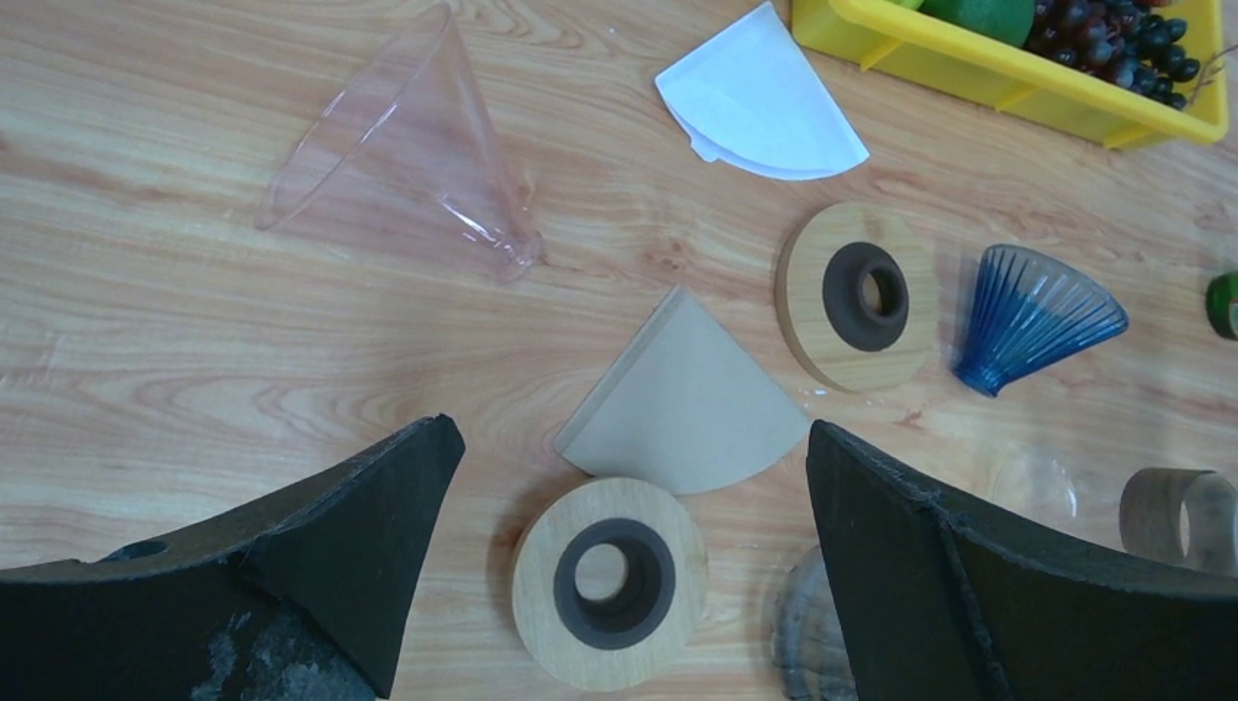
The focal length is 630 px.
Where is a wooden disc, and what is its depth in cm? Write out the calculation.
Location: (862, 371)
Edges: (840, 203), (873, 389)
Span in pixels = sqrt((873 - 840)^2 + (389 - 203)^2) = 189 px
True span ≈ 11.7 cm
Depth = focal length * true span / span in pixels = 630 * 11.7 / 189 = 39.0 cm
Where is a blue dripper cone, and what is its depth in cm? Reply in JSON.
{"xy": [1046, 313], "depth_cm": 38.3}
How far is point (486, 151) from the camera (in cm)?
32.0
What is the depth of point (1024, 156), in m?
0.48
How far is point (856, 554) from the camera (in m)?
0.12
